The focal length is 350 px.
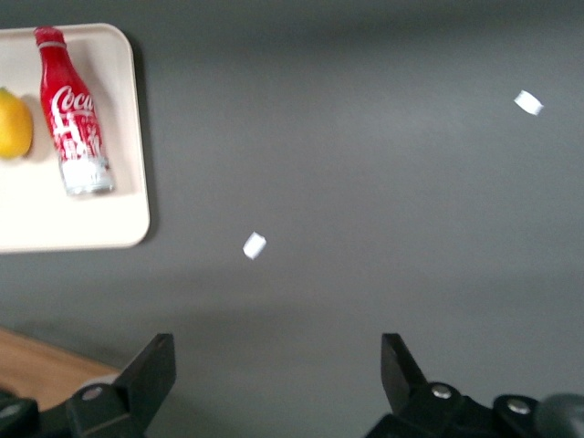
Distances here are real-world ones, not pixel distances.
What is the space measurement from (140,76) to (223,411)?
0.456 meters

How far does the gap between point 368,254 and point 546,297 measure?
0.239 m

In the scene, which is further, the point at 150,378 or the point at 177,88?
the point at 177,88

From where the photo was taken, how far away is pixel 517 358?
0.462 m

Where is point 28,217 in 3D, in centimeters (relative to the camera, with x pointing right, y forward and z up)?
(-35.2, 45.9, 0.3)

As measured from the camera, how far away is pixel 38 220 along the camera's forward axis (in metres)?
0.458

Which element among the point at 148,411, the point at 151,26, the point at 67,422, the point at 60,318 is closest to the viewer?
the point at 67,422

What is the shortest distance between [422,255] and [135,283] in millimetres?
377

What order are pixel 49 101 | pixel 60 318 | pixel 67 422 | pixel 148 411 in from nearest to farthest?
pixel 67 422 < pixel 148 411 < pixel 49 101 < pixel 60 318

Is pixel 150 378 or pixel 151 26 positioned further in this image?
pixel 151 26

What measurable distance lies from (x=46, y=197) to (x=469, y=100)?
55.2cm

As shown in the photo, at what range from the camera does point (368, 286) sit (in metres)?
0.458

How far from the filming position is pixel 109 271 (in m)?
0.464

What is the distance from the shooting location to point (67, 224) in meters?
0.458

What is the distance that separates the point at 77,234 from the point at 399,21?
48.8cm

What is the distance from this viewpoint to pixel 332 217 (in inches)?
17.69

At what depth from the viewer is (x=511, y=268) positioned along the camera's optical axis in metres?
0.450

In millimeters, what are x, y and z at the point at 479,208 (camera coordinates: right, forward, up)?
(232, 443, 14)

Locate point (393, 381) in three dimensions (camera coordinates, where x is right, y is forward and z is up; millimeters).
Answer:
(33, 118, -55)

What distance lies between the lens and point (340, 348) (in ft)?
1.533

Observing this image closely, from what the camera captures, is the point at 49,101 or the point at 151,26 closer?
the point at 49,101

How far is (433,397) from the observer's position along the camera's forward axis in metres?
0.093

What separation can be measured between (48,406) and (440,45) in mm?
609
